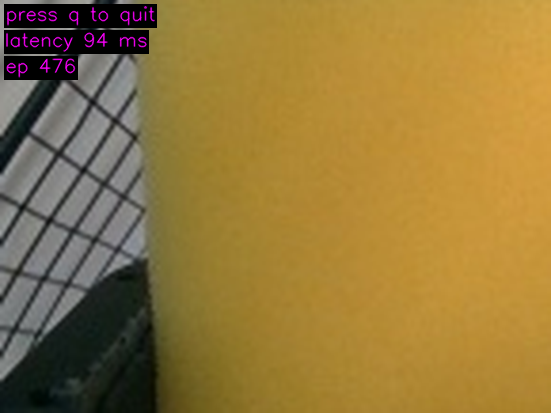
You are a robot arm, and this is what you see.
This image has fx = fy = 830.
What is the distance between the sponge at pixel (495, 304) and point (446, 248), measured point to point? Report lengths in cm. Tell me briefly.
roughly 0.7 cm
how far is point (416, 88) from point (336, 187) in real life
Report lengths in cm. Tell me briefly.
~1.2 cm
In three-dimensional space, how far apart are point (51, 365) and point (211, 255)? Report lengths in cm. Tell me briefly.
I get 1.7 cm.
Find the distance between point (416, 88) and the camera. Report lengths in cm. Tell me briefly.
7.8 cm from the camera.
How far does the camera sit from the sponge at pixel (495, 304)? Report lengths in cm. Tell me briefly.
Estimated at 7.6 cm.
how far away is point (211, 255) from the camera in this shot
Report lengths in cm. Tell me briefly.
Roughly 8.1 cm.
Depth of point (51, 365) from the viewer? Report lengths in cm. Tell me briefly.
Roughly 7.5 cm from the viewpoint.
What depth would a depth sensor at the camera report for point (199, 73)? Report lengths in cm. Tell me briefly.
About 8.1 cm.
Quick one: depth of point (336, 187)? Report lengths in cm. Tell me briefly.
Close to 7.8 cm.
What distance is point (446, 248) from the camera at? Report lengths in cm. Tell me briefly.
7.7 cm from the camera.
